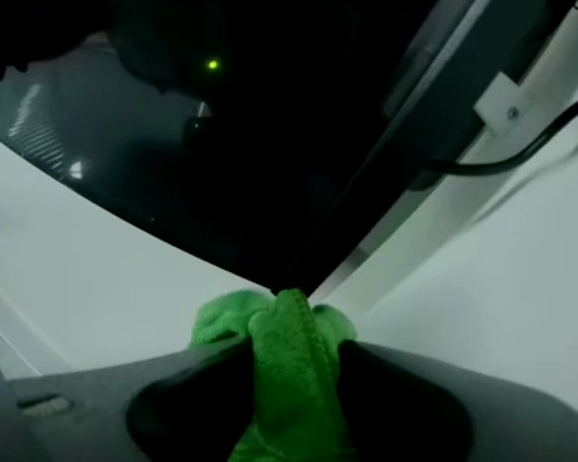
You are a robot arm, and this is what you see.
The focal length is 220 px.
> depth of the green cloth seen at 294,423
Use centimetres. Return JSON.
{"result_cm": 7.0}
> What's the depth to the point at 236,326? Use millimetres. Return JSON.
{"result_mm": 108}
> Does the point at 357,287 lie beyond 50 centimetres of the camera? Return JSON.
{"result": false}
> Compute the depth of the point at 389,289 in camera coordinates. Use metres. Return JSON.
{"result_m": 0.229}
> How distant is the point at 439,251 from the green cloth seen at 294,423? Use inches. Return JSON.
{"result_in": 7.2}
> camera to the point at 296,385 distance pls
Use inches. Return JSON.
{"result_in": 3.1}
